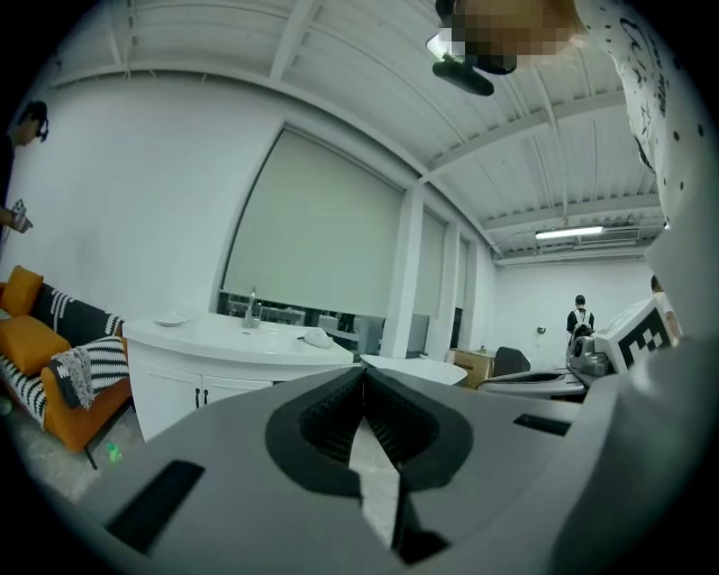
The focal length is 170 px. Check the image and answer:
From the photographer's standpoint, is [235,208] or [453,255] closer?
[235,208]

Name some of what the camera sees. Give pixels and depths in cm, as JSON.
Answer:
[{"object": "white sink vanity", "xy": [230, 352], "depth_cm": 50.7}, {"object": "tap", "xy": [248, 316], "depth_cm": 89.2}]

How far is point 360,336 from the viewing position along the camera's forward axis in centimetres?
202.9

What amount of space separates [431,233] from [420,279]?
28.54 inches

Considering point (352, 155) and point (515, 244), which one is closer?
point (352, 155)

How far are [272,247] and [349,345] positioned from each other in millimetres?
1458

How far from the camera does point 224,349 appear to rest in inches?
19.44

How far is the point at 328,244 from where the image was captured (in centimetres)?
141.5

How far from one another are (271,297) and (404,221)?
5.167 ft

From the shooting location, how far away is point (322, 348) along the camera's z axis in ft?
2.93

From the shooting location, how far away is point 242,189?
884mm

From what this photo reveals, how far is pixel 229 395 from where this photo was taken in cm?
51.5

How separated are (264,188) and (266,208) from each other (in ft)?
0.57

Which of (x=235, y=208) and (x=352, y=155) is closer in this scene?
(x=235, y=208)

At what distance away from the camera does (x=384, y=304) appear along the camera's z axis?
177.1 centimetres

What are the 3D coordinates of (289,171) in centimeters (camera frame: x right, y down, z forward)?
(-60.3, -98.6, 118.8)

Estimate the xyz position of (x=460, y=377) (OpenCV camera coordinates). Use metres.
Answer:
(0.886, 0.802, 1.300)

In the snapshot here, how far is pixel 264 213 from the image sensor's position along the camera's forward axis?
3.672 feet
